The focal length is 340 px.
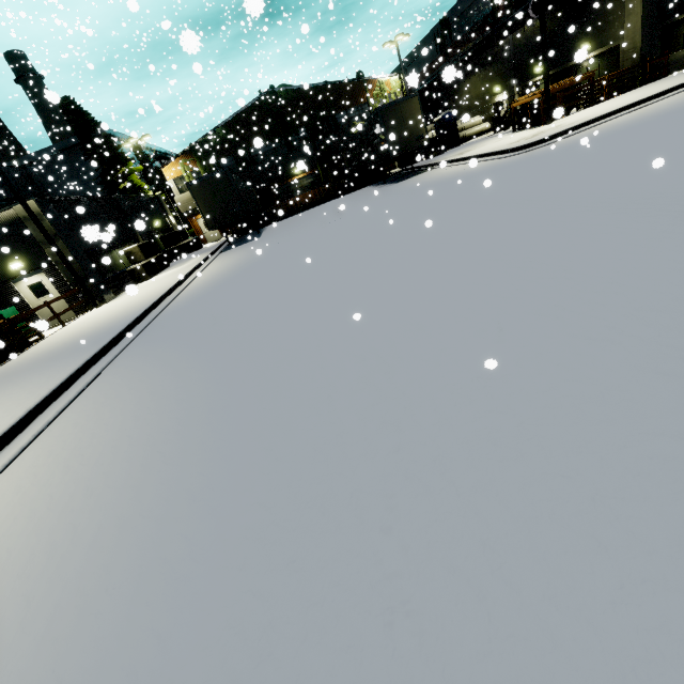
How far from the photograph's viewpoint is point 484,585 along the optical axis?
170 cm

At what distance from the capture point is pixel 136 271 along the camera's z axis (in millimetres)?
19344

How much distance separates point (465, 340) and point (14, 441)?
6.84 m

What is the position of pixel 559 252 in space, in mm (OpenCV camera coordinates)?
(2981, -1223, 4688)

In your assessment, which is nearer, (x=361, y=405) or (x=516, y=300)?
(x=361, y=405)

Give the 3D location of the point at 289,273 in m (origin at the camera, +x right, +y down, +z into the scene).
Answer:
(-1.48, -1.92, 9.55)

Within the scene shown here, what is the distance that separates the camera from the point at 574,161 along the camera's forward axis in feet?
30.7

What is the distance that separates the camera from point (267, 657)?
68.2 inches

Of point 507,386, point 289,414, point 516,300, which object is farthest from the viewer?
point 516,300

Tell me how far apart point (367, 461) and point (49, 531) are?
3.11 m

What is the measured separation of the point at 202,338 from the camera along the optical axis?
6969 mm

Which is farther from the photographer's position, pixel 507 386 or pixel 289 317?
pixel 289 317

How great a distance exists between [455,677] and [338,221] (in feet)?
51.0

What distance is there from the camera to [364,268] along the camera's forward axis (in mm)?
7270

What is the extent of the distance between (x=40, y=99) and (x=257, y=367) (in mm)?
64601

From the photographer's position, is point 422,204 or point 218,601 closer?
point 218,601

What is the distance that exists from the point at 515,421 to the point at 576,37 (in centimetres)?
3150

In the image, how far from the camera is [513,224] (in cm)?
643

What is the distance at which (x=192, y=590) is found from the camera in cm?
219

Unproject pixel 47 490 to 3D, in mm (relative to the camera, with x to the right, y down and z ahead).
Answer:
(-3341, 1680, 3881)

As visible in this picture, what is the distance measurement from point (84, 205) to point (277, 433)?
70.4ft

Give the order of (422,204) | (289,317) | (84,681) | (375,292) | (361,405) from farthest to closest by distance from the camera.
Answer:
(422,204) > (289,317) > (375,292) > (361,405) > (84,681)

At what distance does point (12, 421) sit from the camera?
5.54 meters
